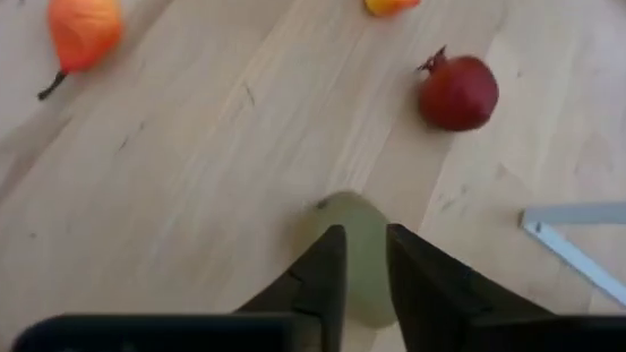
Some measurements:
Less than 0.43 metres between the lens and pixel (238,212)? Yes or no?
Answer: Yes.
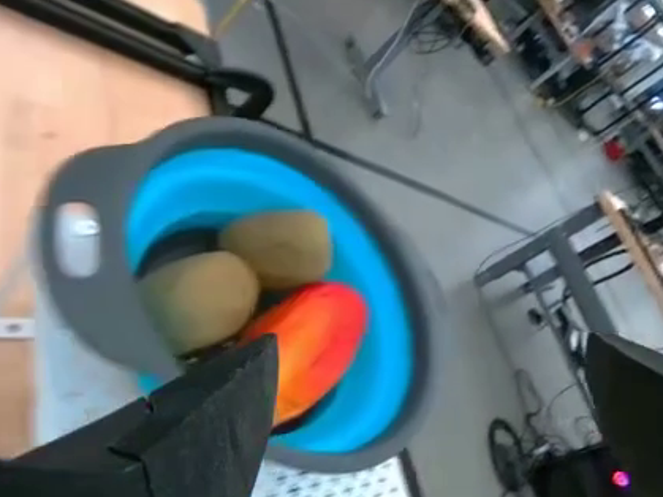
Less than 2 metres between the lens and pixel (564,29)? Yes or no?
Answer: No.
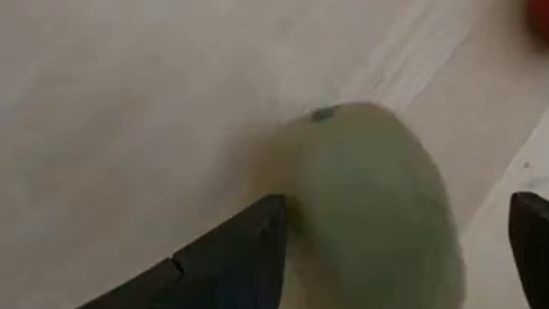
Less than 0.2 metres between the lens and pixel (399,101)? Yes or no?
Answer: Yes.
